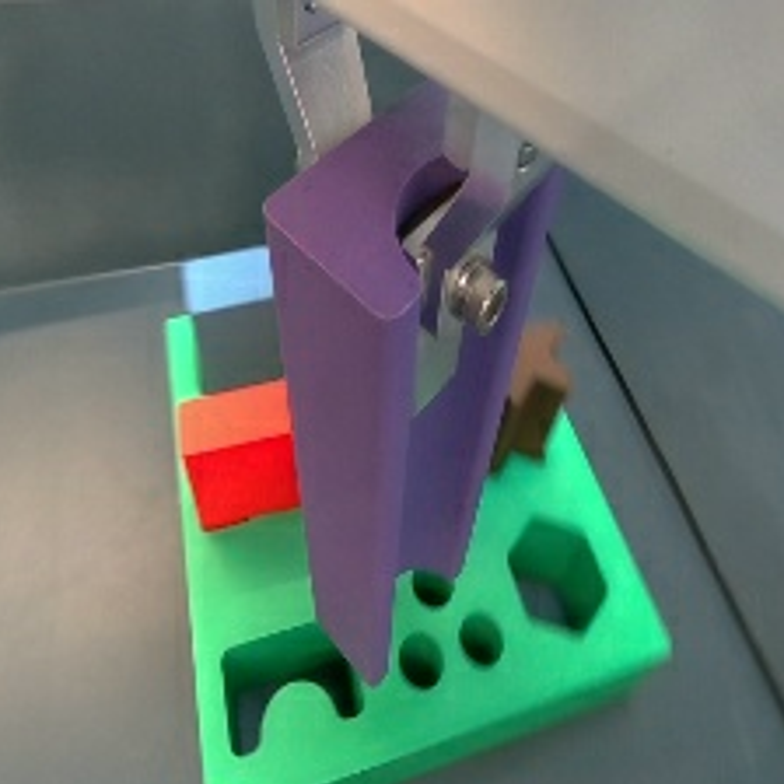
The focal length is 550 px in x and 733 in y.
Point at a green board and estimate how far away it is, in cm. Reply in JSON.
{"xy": [320, 733], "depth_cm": 24.6}
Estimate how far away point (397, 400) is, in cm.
12.0
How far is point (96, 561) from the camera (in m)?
0.33
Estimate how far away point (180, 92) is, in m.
0.39
